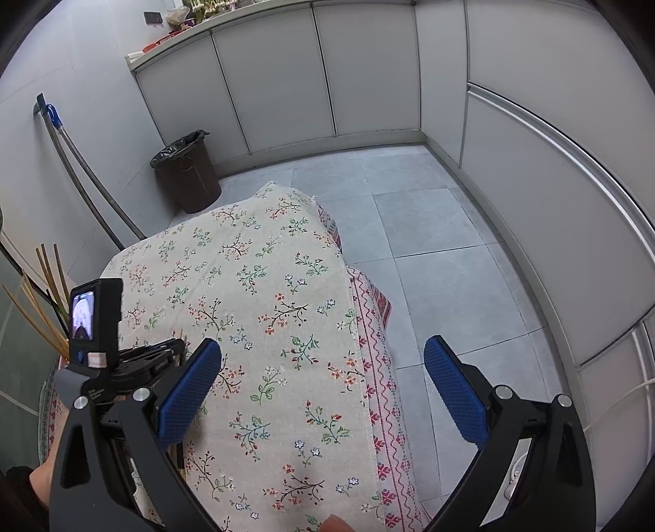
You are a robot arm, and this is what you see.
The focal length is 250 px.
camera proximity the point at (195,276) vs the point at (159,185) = the point at (195,276)
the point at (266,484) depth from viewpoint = 17.8 centimeters
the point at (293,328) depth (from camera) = 28.4 centimeters
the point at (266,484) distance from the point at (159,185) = 117.5 centimeters
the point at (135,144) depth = 73.4 centimeters
